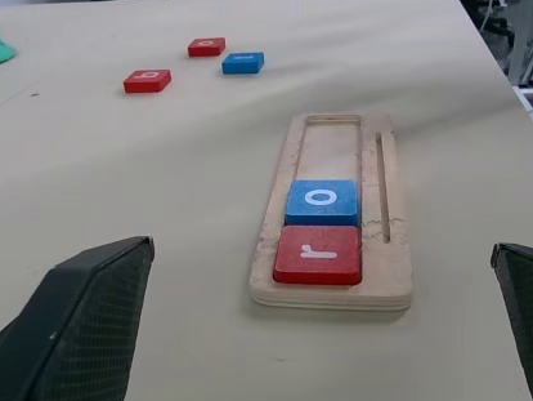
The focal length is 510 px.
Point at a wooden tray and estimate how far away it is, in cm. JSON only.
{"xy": [331, 146], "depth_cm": 27.6}
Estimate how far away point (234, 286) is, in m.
0.20
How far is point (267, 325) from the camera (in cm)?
18.1
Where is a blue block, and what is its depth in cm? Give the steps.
Position in the image: (317, 203)
Edges: (288, 202), (358, 203)
Size in pixels = sqrt((358 - 288)^2 + (203 - 202)^2) = 70 px
Actual size ≈ 3.0 cm
Distance = focal length * actual size / size in pixels = 510 * 3.0 / 70 = 21.9 cm
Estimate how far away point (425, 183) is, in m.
0.25
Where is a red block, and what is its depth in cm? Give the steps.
Position in the image: (317, 254)
Edges: (277, 255), (359, 255)
Size in pixels = 359 - 277 = 82 px
Actual size ≈ 3.1 cm
Distance = focal length * actual size / size in pixels = 510 * 3.1 / 82 = 19.3 cm
